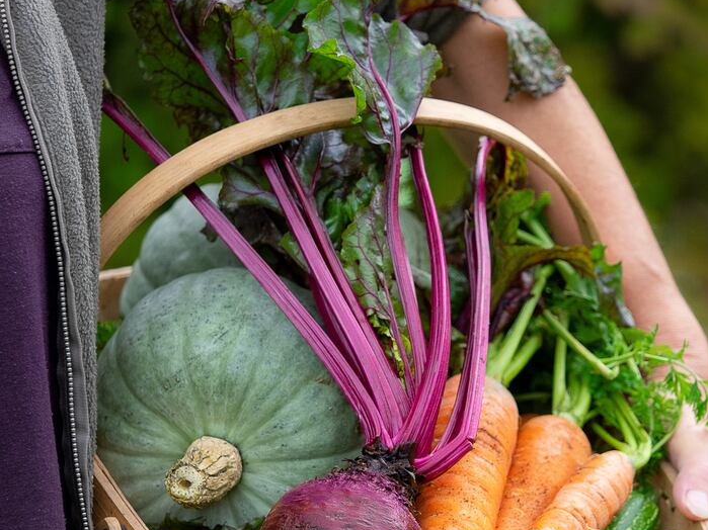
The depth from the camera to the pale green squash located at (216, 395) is 97.9 cm.
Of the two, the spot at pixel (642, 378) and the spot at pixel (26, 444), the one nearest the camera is the spot at pixel (26, 444).
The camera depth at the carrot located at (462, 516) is 99.0 cm.
